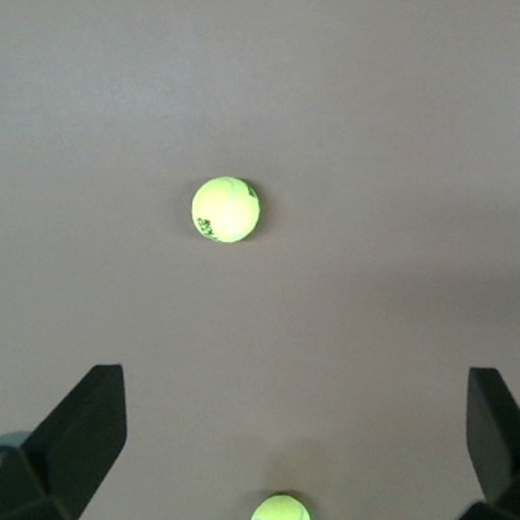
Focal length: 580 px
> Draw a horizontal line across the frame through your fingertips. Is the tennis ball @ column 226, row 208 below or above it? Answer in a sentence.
In the frame, the tennis ball @ column 226, row 208 is above the fingertips.
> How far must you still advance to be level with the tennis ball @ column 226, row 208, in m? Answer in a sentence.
Looking down the gripper's axis, the fingertips are behind the tennis ball @ column 226, row 208 by 0.414 metres.
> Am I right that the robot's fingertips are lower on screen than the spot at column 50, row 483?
No.
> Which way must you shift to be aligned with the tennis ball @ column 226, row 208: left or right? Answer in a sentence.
For alignment with the tennis ball @ column 226, row 208, the direction of travel is left.
